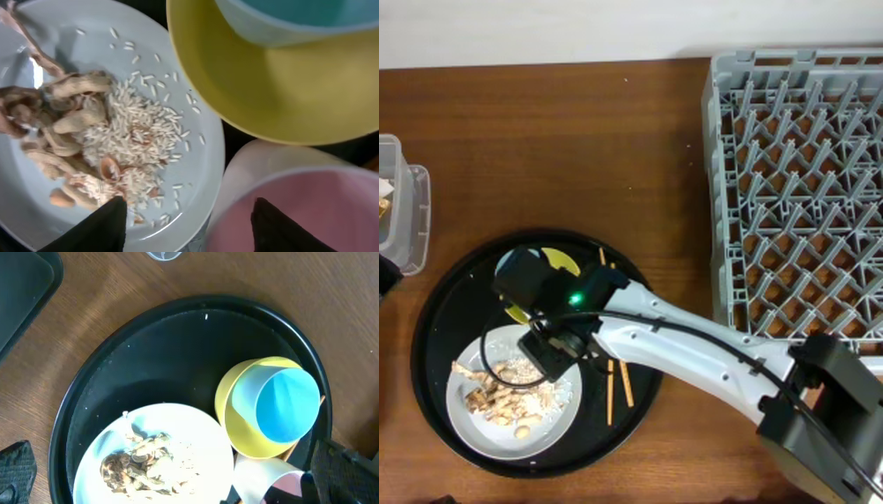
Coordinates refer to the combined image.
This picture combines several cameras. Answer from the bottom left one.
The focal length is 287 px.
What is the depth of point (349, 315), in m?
0.41
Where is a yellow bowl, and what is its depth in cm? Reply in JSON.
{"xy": [235, 415], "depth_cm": 32.3}
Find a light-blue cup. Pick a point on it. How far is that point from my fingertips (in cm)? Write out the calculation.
Where the fingertips would meet: pixel (175, 455), depth ≈ 9.5 cm
Light-blue cup: pixel (287, 404), depth ≈ 31.8 cm
Forward = object depth - fingertip depth = 31.8 - 9.5 = 22.3 cm
Right of the fingertips ≈ 12.2 cm
Down from the fingertips ≈ 2.3 cm
Total distance = √(forward² + right² + down²) = √(22.3² + 12.2² + 2.3²) = 25.5 cm
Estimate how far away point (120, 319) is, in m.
0.31
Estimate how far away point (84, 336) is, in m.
0.30
